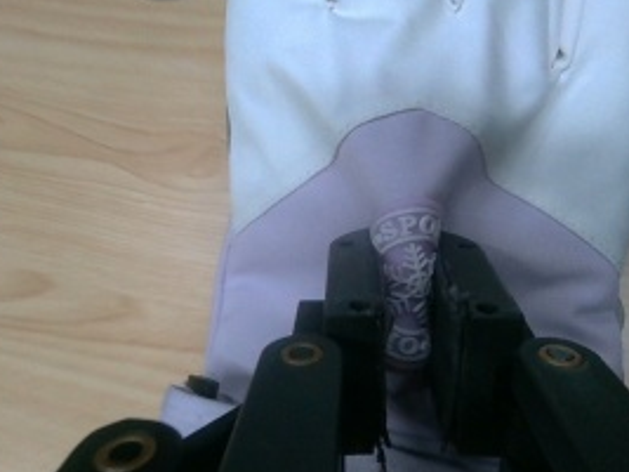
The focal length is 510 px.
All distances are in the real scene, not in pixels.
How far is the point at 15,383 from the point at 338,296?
0.468 ft

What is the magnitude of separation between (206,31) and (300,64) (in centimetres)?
14.5

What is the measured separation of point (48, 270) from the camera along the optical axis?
0.190 metres

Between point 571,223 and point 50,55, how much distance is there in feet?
0.783

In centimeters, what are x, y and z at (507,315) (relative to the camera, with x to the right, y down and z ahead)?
(2.8, 1.1, 7.2)

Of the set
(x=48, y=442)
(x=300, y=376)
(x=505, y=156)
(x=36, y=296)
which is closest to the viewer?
(x=300, y=376)

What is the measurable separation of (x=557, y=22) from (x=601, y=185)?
1.29 inches

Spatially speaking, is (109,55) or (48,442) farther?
(109,55)

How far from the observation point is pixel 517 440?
0.069m

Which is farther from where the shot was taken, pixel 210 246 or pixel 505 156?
pixel 210 246

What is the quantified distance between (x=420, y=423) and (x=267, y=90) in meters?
0.074

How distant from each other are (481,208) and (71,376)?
14.0 cm

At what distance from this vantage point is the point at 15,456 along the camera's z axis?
0.161 m

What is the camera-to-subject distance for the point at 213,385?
0.139 meters

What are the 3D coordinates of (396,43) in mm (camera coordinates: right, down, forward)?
(15, -34, 92)

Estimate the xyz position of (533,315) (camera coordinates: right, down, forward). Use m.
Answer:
(0.044, 0.016, 0.100)

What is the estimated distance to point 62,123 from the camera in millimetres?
223

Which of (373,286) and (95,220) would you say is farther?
(95,220)

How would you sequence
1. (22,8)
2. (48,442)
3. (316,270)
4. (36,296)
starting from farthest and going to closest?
(22,8) > (36,296) > (48,442) > (316,270)

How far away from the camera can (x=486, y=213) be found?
102mm

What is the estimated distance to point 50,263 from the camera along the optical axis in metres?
0.191

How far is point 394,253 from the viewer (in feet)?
0.309

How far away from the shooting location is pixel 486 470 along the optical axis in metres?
0.081
